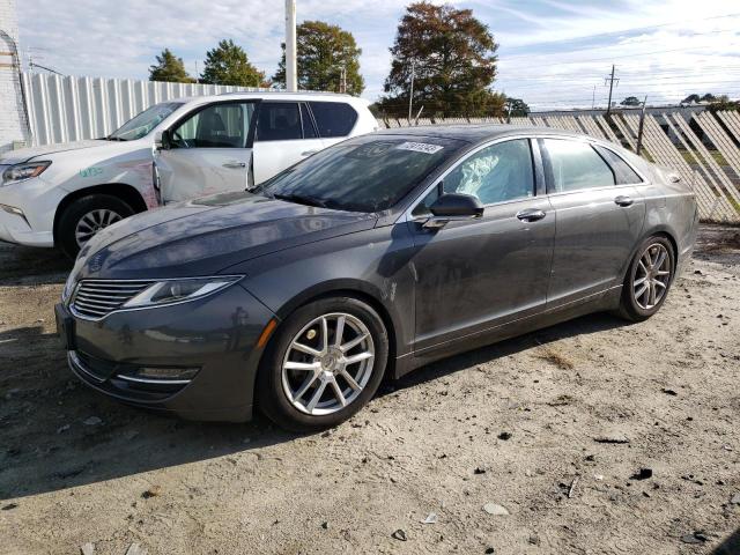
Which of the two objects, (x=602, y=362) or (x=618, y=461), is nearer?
(x=618, y=461)

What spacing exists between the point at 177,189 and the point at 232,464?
4270 millimetres

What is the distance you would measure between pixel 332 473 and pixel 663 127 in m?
11.2

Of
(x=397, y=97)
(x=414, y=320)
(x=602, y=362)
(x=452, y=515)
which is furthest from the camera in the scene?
(x=397, y=97)

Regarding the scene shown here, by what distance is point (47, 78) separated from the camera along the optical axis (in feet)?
37.3

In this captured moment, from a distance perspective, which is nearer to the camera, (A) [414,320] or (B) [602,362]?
(A) [414,320]

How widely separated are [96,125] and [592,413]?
1133 centimetres

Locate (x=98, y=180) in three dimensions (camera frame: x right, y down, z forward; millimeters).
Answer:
(-2794, -995, 6281)

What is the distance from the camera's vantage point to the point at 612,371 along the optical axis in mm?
4164

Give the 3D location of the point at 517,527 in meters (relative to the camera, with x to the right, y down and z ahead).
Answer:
(0.62, 1.05, 2.56)

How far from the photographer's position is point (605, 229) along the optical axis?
175 inches

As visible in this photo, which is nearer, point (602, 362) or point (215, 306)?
point (215, 306)

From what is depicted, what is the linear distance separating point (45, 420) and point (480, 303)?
8.42 feet

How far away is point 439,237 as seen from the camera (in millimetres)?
3535

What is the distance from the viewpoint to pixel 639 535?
8.25ft

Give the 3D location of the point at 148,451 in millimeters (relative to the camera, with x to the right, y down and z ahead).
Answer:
(-1117, 877, 3074)

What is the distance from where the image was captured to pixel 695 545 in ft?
8.09

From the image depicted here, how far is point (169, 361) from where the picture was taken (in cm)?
284

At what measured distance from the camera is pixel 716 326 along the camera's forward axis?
5.07 m

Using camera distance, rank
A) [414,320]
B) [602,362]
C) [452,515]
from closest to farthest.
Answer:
[452,515] < [414,320] < [602,362]

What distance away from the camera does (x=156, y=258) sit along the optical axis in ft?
10.0

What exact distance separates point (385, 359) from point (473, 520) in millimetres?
1055

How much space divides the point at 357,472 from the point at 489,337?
141 centimetres
